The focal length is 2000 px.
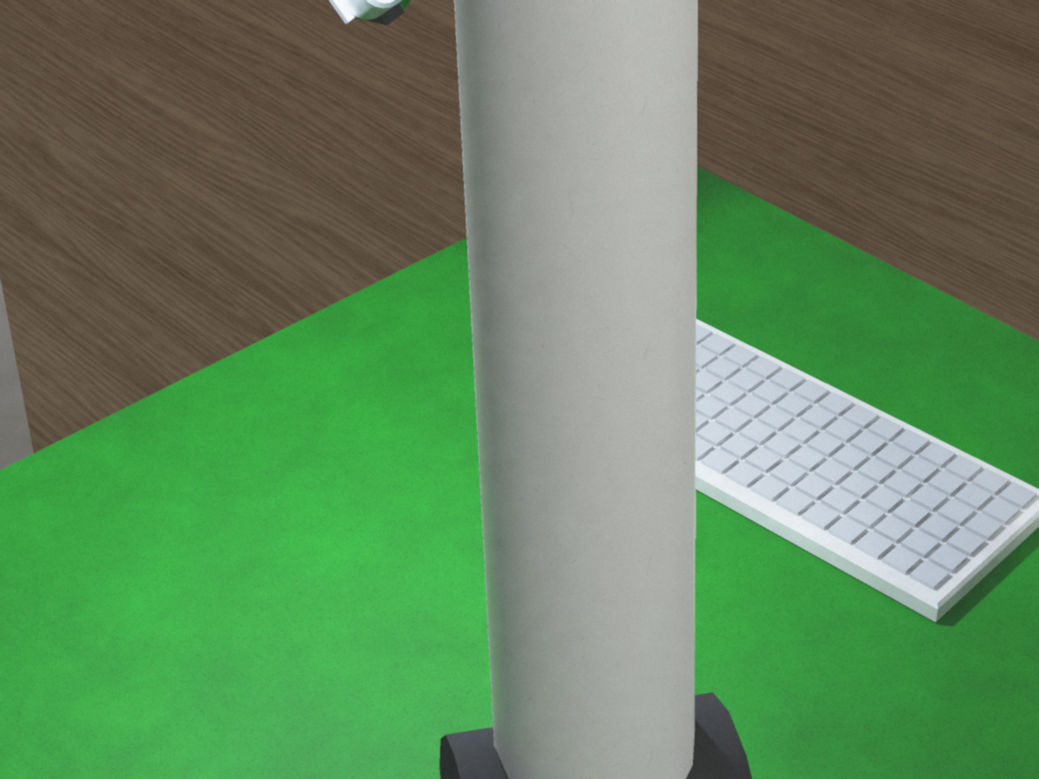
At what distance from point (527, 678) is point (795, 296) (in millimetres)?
723

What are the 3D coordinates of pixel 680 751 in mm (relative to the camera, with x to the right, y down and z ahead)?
(60, 134, 741)

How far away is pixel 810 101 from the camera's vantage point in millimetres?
3538

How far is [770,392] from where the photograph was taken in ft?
4.189

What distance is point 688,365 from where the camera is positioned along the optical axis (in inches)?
26.48

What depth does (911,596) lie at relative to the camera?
3.723 ft

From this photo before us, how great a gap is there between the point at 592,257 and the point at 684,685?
0.184m

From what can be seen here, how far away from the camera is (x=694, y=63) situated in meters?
0.627

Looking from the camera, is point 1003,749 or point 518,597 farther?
point 1003,749

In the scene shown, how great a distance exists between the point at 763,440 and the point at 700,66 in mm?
2491

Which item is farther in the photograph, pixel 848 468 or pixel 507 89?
pixel 848 468

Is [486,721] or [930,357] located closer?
[486,721]

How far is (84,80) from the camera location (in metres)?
3.602

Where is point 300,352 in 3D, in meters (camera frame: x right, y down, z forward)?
(-0.147, -0.025, 1.341)

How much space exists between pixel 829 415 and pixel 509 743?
1.862ft

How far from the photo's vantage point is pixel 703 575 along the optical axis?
45.86 inches

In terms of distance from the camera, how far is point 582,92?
60.6cm
